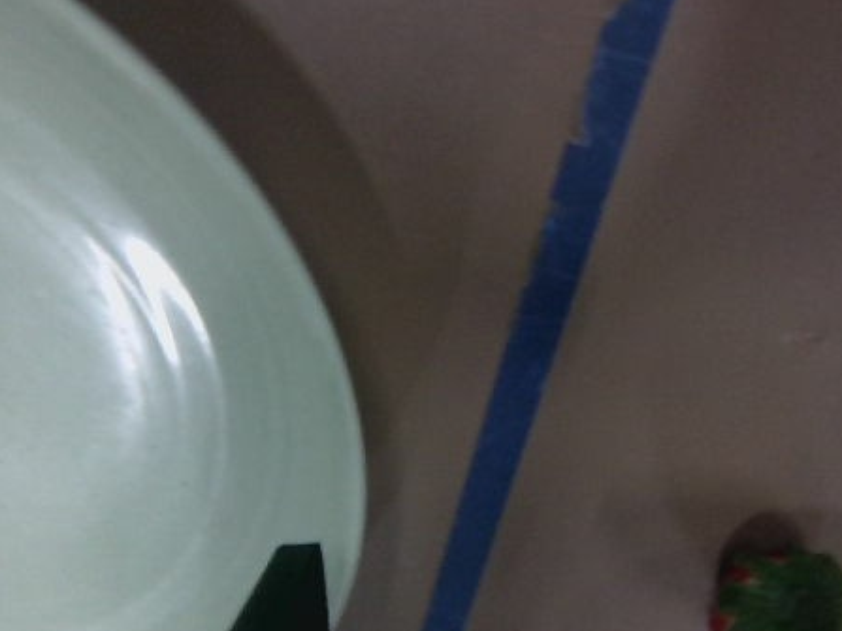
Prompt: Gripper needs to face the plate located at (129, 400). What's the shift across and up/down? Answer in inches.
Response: Left by 3.3 inches; up by 1.1 inches.

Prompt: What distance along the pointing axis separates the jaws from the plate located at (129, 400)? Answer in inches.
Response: 0.3 inches.

